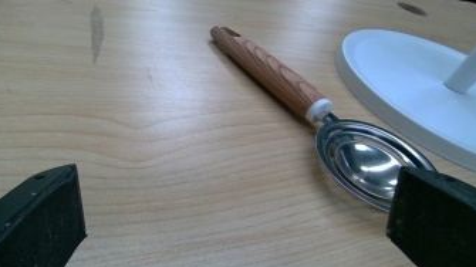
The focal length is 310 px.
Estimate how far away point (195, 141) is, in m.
0.17
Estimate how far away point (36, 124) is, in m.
0.16
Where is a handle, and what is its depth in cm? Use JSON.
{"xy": [296, 93], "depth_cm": 19.8}
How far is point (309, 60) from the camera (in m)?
0.27
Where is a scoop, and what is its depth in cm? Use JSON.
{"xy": [363, 152], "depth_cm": 17.7}
